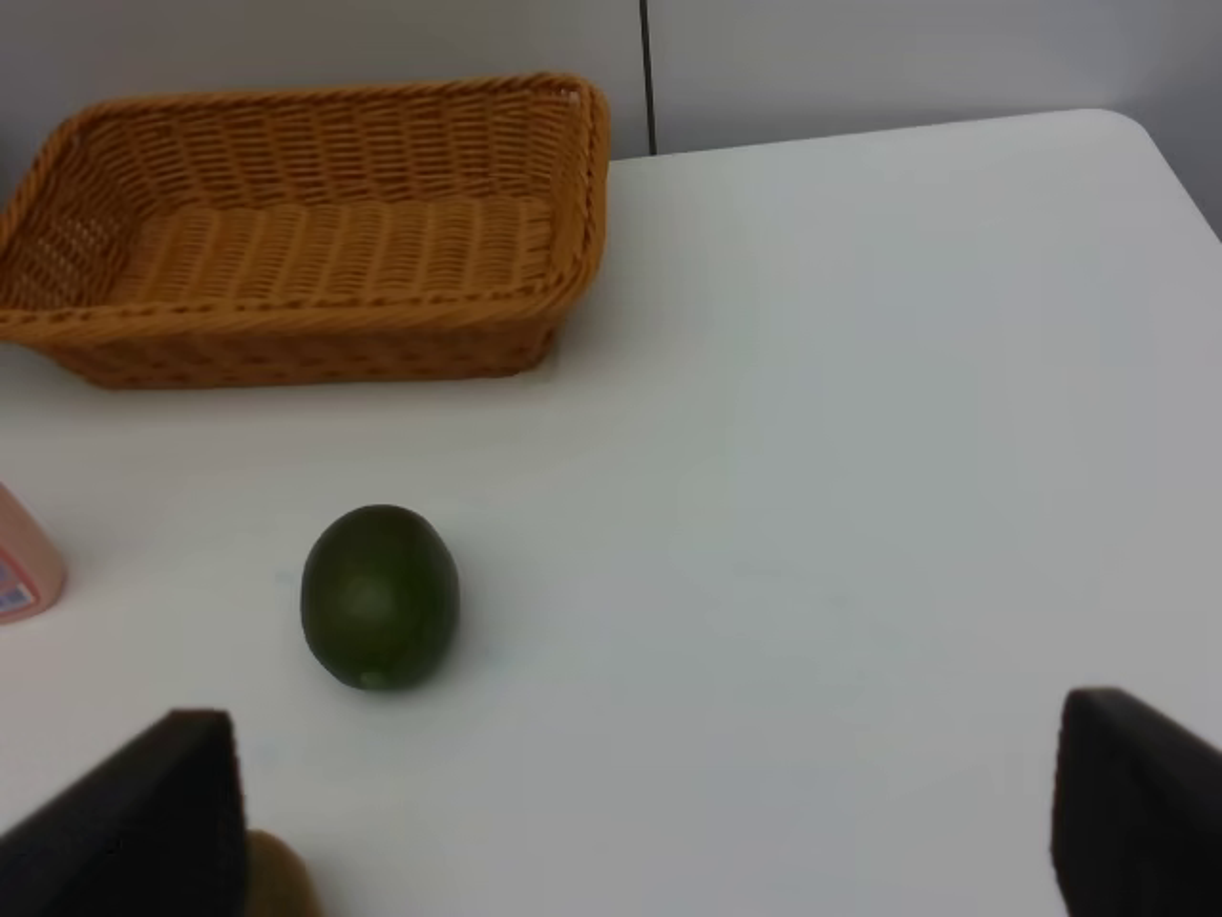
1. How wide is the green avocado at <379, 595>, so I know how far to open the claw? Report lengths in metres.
0.057 metres
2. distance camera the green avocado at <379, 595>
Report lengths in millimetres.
408 millimetres
